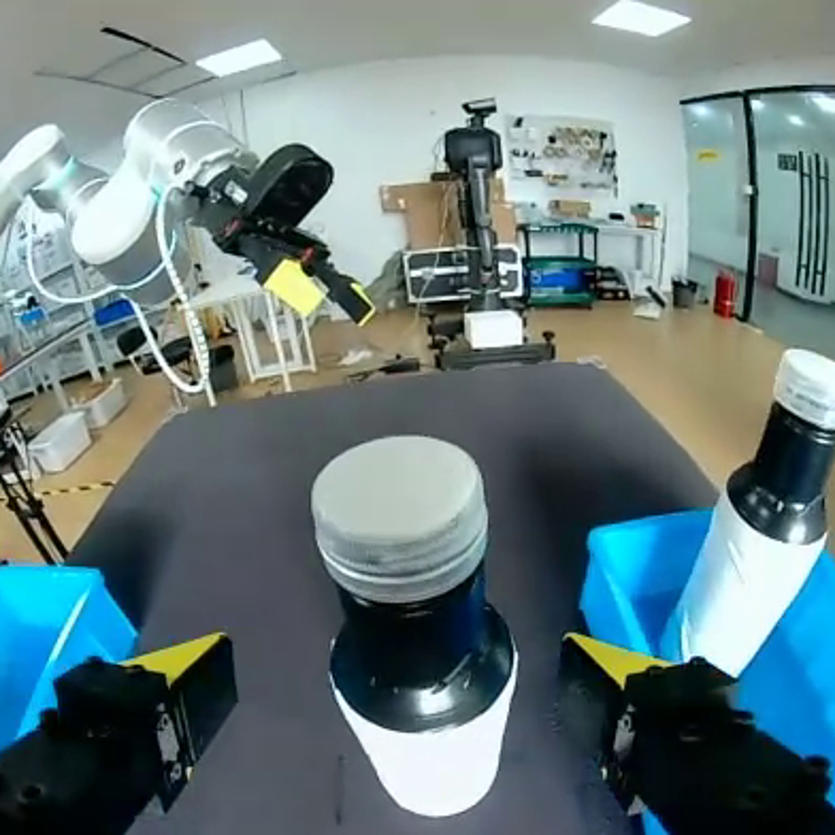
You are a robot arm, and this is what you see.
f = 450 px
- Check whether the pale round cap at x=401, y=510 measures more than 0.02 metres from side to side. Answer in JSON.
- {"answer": true}
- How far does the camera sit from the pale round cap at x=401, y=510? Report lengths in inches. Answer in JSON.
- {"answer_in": 3.7}
